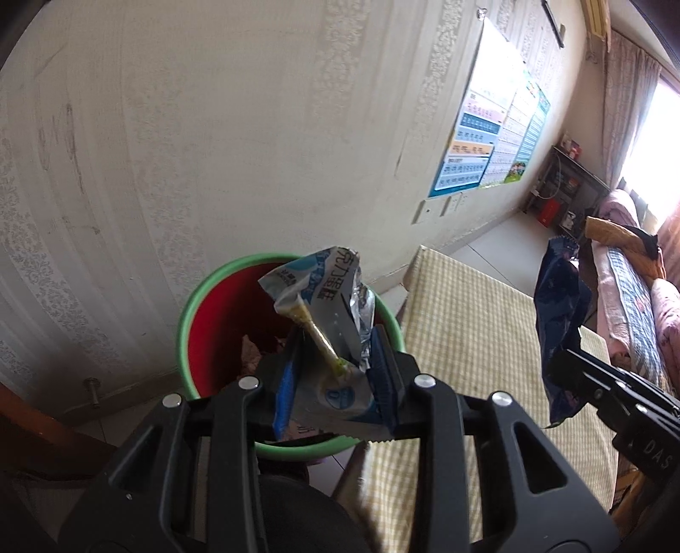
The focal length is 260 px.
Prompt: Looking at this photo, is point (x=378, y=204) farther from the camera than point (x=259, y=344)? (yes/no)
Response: Yes

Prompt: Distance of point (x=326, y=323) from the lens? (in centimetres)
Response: Roughly 9.7 cm

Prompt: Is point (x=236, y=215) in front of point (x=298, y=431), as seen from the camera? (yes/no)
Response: No

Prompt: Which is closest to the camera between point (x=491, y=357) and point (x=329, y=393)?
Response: Point (x=329, y=393)

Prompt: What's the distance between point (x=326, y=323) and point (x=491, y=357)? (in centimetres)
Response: Roughly 32.3 cm

